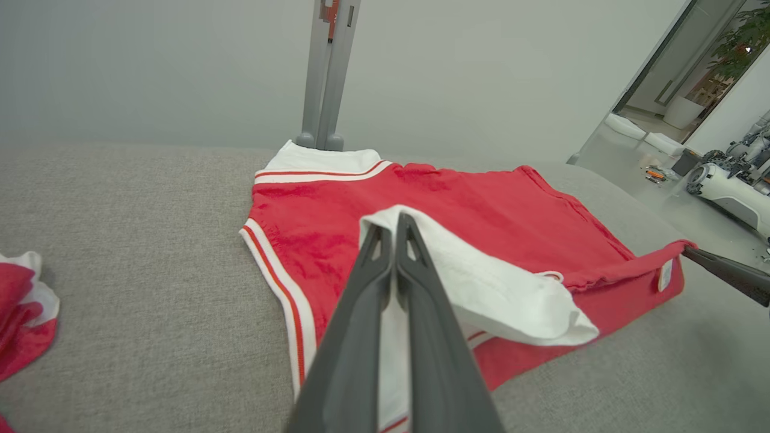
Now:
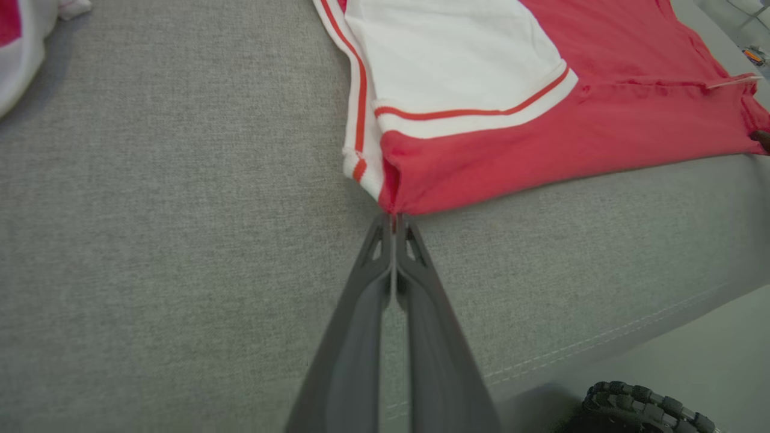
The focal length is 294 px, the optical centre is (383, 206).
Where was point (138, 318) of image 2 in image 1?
out of view
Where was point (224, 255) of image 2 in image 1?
out of view
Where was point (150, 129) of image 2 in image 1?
out of view
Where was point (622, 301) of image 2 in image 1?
out of view
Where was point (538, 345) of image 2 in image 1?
out of view
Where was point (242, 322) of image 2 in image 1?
out of view
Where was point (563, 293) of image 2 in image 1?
out of view
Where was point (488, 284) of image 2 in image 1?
out of view
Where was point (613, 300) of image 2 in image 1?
out of view
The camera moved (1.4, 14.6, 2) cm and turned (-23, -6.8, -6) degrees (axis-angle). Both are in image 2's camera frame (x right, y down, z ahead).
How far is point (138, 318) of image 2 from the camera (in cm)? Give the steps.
Match in image 1: out of view, so can't triangulate
Depth ≈ 10.9 cm
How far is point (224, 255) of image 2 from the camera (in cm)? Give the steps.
Match in image 1: out of view, so can't triangulate
Depth ≈ 12.2 cm
